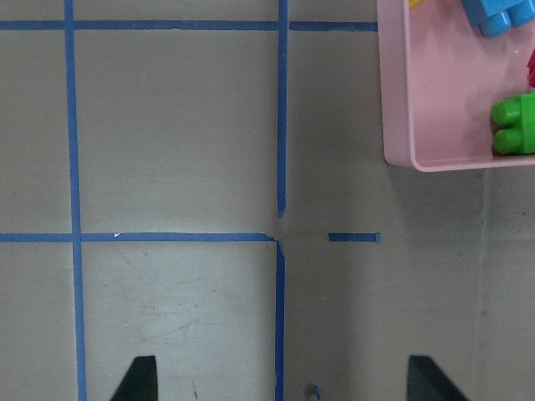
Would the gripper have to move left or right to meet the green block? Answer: Right.
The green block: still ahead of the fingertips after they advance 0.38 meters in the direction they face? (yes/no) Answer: No.
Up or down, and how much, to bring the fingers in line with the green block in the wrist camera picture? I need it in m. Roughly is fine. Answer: 0.13 meters up.
